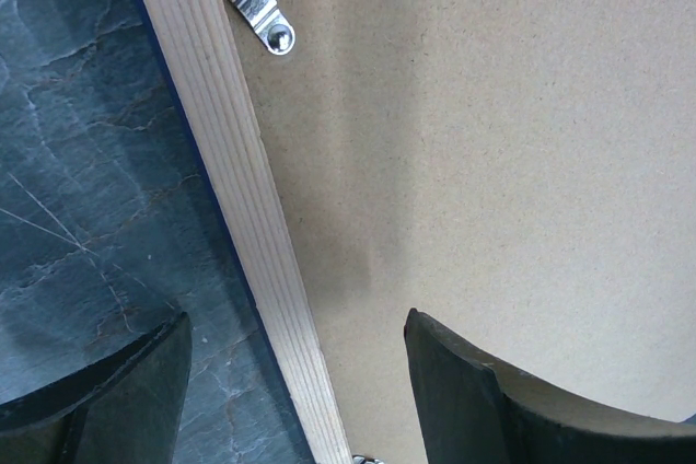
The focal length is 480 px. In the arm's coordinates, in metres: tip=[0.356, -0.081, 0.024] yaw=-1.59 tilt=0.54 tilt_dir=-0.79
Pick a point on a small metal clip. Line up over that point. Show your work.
Small metal clip: pixel (273, 30)
Where the gripper would land: (299, 323)
Gap right in the picture ≈ -0.006 m
Gap up in the picture ≈ 0.083 m
Picture right, in the arm's axes = (cos(yaw), sin(yaw)) = (cos(-1.59), sin(-1.59)) = (-0.019, -1.000)
Picture up, in the arm's axes = (-sin(yaw), cos(yaw)) = (1.000, -0.019)
Move = gap right × picture right + gap up × picture up = -0.006 × (-0.019, -1.000) + 0.083 × (1.000, -0.019) = (0.083, 0.004) m
Goal = tip + move = (0.356, -0.081) + (0.083, 0.004) = (0.439, -0.077) m
Length of the move = √(0.083² + 0.004²) = 0.083 m
Lined up before moving (within 0.02 m)? 0.083 ≥ 0.02, so no
